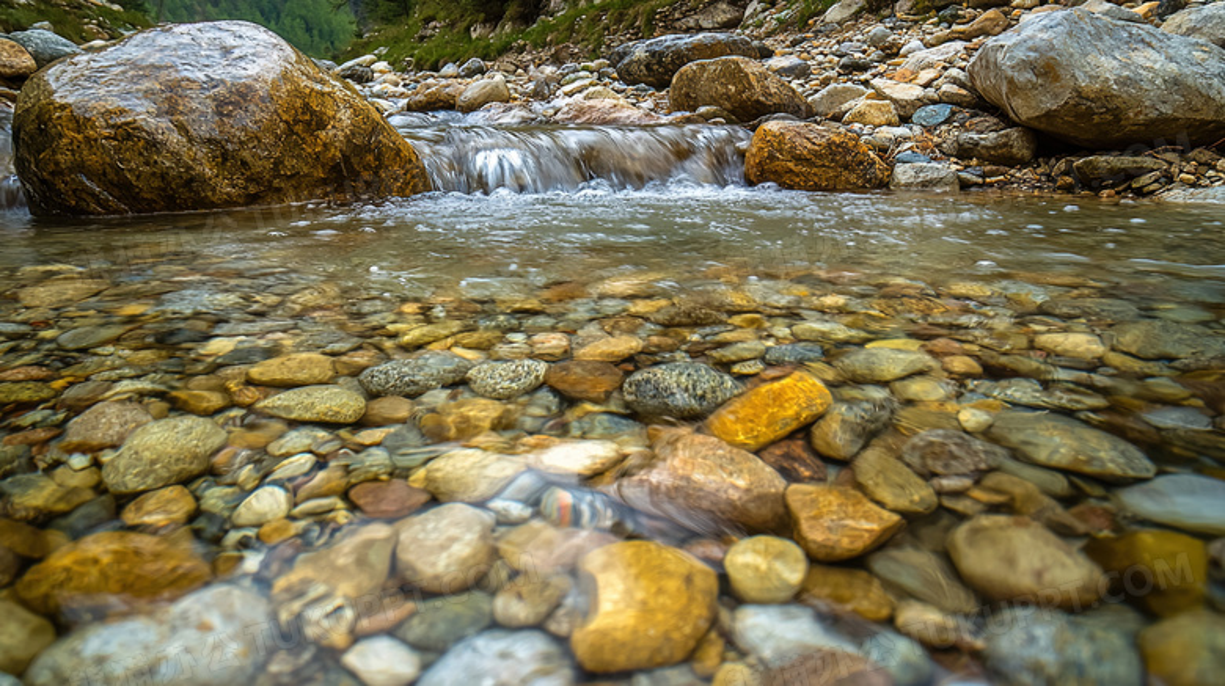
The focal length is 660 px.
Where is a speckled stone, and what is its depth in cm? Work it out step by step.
Position in the image: (679, 390)
Opposite edges: (624, 391), (740, 388)
Span in pixels = sqrt((740 - 624)^2 + (391 - 388)^2) = 116 px
Real span ≈ 14.5 cm
Depth = focal length * real span / span in pixels = 660 * 14.5 / 116 = 82.5 cm
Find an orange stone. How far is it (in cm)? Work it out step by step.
Position in the image: (770, 412)
Opposite edges: (710, 432), (828, 390)
Span in pixels = sqrt((828 - 710)^2 + (432 - 390)^2) = 125 px
Real span ≈ 14.4 cm
Depth = focal length * real span / span in pixels = 660 * 14.4 / 125 = 76.0 cm
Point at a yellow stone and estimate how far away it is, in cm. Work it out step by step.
Position in the image: (643, 606)
Opposite edges: (575, 655), (704, 565)
Span in pixels = sqrt((704 - 575)^2 + (655 - 565)^2) = 157 px
Real span ≈ 12.4 cm
Depth = focal length * real span / span in pixels = 660 * 12.4 / 157 = 52.1 cm
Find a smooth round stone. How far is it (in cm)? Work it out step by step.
Position in the image: (415, 374)
Opposite edges: (362, 383), (471, 364)
Span in pixels = sqrt((471 - 362)^2 + (383 - 364)^2) = 111 px
Real span ≈ 14.8 cm
Depth = focal length * real span / span in pixels = 660 * 14.8 / 111 = 88.0 cm
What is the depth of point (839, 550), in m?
0.571
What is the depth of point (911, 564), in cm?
55.9
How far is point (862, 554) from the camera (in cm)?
56.8
